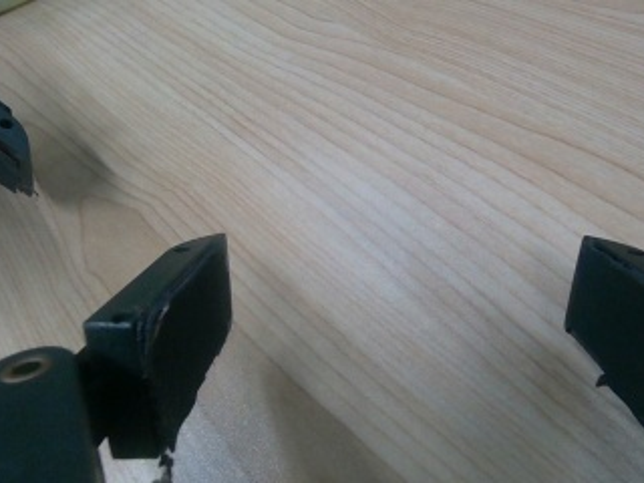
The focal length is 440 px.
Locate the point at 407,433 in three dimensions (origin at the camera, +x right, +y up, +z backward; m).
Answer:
(0.020, -0.045, -0.101)

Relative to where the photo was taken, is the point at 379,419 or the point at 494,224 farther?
the point at 494,224

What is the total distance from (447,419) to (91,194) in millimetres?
138

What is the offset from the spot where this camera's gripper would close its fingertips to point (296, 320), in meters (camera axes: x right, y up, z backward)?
(-0.024, -0.015, -0.010)

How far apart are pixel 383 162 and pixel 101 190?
10.0cm

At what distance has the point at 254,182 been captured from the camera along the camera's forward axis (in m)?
0.153

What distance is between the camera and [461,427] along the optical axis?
0.326ft

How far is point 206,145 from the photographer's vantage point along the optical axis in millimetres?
166

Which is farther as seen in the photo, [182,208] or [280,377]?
[182,208]

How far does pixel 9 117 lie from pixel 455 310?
136mm

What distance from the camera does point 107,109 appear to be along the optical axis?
0.187 m

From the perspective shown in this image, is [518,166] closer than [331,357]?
No

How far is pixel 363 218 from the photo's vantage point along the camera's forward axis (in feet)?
0.450

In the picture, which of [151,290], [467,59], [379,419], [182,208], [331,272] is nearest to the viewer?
[151,290]

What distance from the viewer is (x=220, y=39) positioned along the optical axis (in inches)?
8.13

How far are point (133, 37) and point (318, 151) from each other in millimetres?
127

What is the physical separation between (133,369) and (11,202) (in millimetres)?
135

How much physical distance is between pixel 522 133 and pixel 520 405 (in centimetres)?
9.3

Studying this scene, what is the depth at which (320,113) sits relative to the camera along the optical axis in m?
0.168

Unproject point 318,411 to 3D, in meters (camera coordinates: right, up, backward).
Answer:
(-0.001, -0.041, -0.107)

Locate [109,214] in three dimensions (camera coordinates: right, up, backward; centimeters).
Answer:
(-7.1, 0.9, -15.4)

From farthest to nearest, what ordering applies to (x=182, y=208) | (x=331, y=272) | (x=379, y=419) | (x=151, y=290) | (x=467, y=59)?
(x=467, y=59) > (x=182, y=208) > (x=331, y=272) > (x=379, y=419) > (x=151, y=290)

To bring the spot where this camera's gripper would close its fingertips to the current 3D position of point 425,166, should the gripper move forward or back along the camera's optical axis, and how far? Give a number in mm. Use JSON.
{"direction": "forward", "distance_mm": 34}

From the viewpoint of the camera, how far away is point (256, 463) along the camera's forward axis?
0.102 meters

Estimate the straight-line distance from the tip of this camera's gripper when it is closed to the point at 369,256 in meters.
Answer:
0.018

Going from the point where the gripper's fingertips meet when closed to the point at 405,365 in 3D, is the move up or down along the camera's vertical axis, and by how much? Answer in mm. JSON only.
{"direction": "down", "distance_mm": 25}

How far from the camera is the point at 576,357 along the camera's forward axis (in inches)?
4.08
